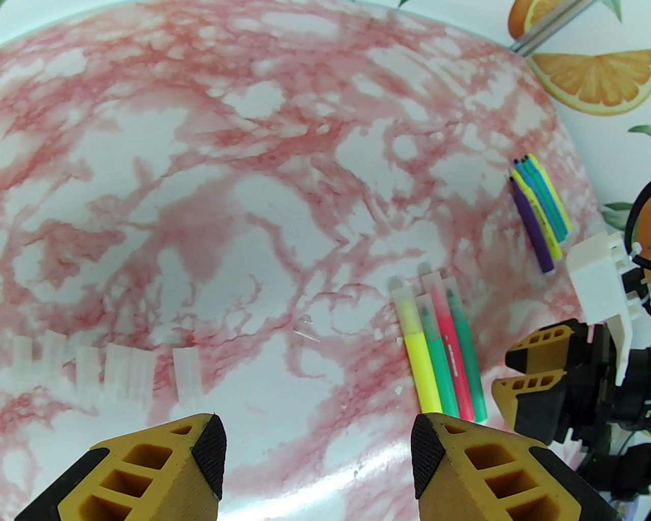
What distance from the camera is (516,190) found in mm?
335

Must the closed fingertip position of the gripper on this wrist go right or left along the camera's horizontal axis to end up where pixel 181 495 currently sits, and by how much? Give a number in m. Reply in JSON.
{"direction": "left", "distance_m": 0.024}

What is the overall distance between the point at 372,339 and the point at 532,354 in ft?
0.44

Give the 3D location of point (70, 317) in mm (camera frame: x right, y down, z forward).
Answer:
(-151, 34, 168)

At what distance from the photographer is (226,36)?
0.26 metres

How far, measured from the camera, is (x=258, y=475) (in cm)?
18.6

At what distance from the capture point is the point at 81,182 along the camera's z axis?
188 mm

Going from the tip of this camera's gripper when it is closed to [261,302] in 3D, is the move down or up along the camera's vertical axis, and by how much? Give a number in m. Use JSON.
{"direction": "up", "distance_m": 0.020}

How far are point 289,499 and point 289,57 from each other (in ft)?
1.17

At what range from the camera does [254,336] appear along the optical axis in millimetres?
208

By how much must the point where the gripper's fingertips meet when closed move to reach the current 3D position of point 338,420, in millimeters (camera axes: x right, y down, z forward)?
(20, 59, 122)

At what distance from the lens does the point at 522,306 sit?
0.30 metres

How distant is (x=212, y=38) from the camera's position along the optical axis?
251mm

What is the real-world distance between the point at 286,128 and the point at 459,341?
8.39 inches

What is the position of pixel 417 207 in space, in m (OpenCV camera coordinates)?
(0.085, -0.046, 0.279)

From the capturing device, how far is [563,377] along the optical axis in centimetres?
16.9

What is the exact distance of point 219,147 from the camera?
0.23m

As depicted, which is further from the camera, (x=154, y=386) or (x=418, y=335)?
(x=418, y=335)

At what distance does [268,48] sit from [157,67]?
104 millimetres

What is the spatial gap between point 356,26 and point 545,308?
0.39 meters

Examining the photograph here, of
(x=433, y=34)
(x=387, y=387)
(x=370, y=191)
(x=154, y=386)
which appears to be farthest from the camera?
(x=433, y=34)

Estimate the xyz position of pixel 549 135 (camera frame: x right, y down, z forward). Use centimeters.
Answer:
(38.5, -21.1, 43.7)

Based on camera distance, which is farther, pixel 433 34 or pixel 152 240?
pixel 433 34

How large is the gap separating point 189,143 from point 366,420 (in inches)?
9.10

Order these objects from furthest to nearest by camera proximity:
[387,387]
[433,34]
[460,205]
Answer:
[433,34], [460,205], [387,387]

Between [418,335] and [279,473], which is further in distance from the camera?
[418,335]

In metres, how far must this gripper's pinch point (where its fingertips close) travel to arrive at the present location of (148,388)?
0.13
